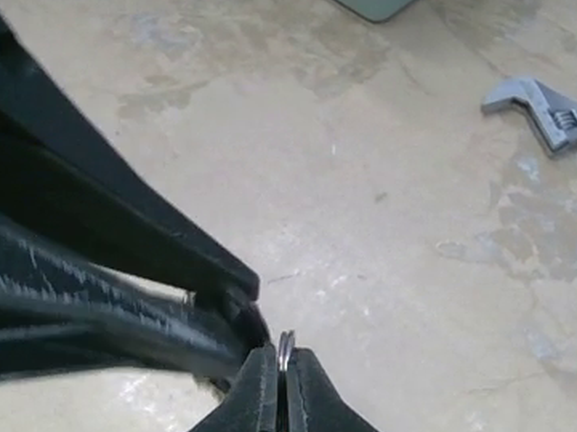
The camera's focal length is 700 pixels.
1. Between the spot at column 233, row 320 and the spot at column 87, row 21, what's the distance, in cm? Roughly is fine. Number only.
50
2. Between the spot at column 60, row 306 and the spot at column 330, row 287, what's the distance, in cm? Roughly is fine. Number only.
33
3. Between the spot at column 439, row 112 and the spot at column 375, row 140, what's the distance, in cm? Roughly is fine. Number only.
5
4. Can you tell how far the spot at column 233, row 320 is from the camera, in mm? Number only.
167
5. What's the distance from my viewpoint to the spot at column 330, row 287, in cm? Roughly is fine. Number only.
45
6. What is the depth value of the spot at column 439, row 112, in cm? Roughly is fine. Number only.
52
